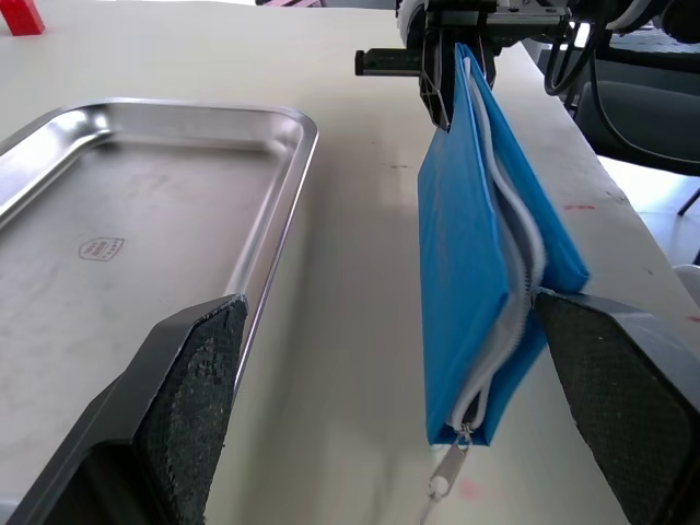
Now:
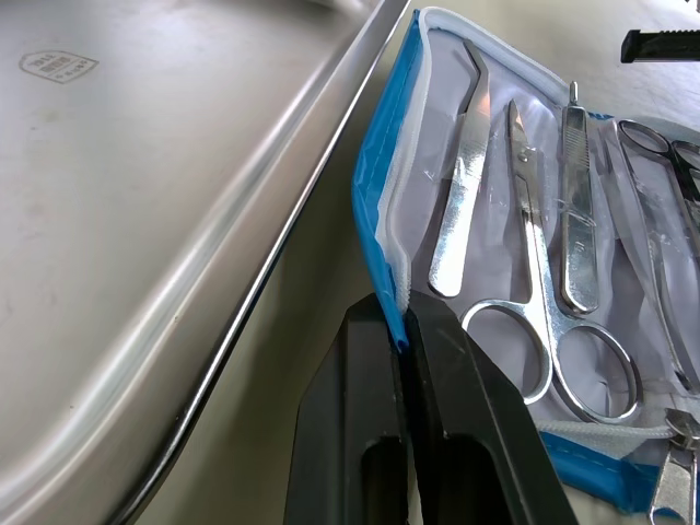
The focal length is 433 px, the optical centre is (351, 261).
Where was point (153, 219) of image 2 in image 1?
hidden
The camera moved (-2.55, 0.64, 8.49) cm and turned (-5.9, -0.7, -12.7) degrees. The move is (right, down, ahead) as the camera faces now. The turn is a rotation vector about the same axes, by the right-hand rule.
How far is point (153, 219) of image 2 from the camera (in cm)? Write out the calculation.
Same point in image 1: hidden, so can't triangulate
Depth ≈ 11.4 cm
